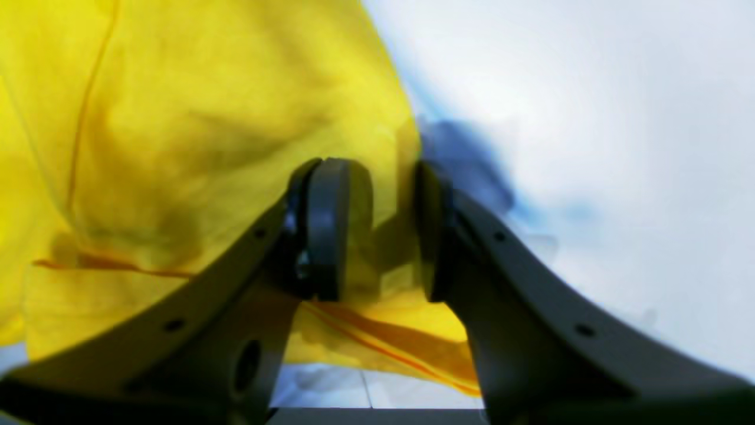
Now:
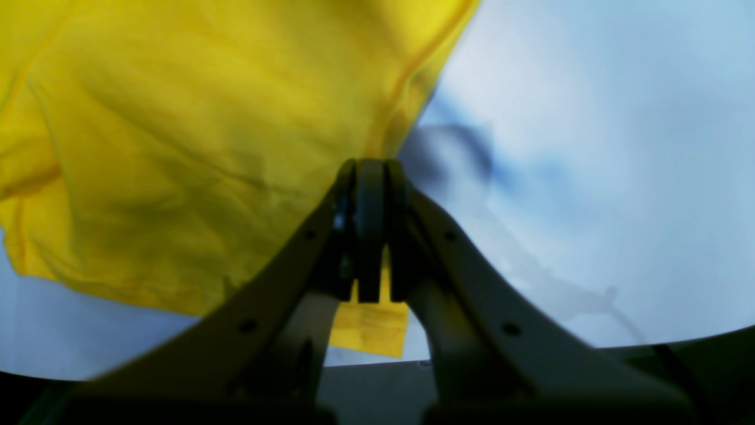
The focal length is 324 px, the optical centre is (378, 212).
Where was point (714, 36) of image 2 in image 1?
out of view
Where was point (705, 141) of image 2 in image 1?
out of view
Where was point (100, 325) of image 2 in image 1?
hidden
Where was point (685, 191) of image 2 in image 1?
out of view
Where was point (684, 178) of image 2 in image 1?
out of view
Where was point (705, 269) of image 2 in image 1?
out of view
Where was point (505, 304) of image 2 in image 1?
on the gripper
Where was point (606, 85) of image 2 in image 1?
out of view
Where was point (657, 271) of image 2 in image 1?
out of view
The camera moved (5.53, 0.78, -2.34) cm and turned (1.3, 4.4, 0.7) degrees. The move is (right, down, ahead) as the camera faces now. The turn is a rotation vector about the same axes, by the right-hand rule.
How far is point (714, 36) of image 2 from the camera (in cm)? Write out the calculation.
Same point in image 1: out of view, so can't triangulate
Estimated depth: about 10.7 cm
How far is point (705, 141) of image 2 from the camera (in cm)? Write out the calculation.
Same point in image 1: out of view, so can't triangulate
Estimated depth: about 12.1 cm
